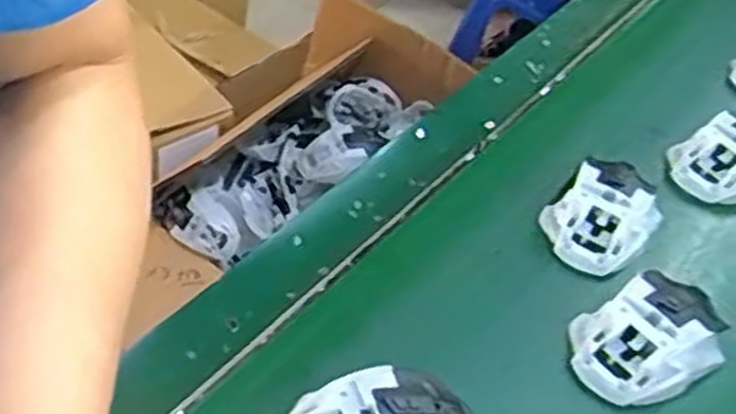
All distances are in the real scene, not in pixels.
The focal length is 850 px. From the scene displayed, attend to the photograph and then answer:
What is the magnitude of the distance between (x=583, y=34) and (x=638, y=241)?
0.909 feet

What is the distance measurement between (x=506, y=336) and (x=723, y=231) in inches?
8.65

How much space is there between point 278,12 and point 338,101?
3.890 feet

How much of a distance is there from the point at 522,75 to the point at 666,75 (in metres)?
0.155

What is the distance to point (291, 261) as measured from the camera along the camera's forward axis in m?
0.599

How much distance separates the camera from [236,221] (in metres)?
1.023

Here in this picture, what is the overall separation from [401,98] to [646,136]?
1.333ft

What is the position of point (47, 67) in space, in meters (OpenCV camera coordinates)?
(-0.109, -0.047, 0.273)

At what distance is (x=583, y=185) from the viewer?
666mm

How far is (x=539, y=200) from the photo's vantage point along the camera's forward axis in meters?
0.691

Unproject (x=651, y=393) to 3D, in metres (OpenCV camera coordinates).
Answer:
(0.161, 0.109, 0.577)

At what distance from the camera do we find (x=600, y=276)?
64.9 centimetres

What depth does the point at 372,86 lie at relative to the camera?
1.127 metres

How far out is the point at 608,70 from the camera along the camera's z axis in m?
0.857

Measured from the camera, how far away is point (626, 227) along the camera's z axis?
65.4 cm

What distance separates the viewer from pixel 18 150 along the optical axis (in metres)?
0.266

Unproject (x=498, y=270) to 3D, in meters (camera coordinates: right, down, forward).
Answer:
(0.086, 0.043, 0.649)
